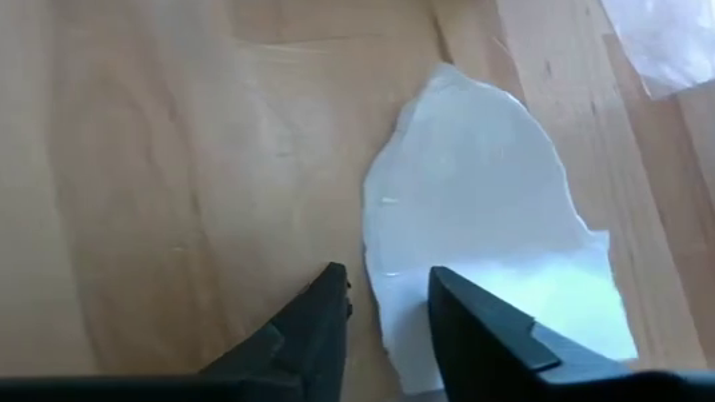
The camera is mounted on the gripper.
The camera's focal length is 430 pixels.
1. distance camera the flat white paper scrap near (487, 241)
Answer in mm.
It's roughly 118 millimeters from the lens.
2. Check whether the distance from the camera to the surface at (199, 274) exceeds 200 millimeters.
no
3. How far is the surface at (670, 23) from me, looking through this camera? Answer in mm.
About 164 millimeters from the camera.
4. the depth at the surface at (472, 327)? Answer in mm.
77 millimeters.
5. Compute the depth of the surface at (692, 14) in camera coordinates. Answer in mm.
I'd say 170 millimeters.
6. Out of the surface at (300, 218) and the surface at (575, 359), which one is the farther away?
The surface at (300, 218) is further away.
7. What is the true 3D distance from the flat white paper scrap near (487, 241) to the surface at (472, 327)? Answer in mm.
Around 45 millimeters.
